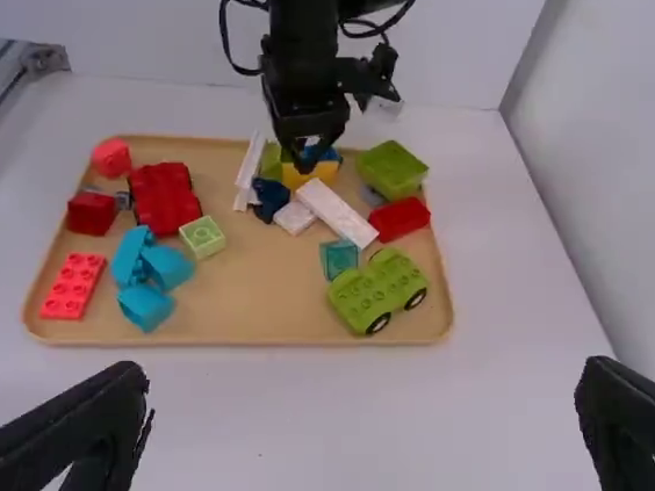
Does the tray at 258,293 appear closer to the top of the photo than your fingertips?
Yes.
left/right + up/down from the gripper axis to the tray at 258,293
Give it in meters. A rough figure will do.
0.10 meters to the left; 0.18 meters down.
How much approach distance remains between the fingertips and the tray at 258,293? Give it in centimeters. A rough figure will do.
29 centimeters.
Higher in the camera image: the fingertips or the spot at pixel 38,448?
The fingertips.
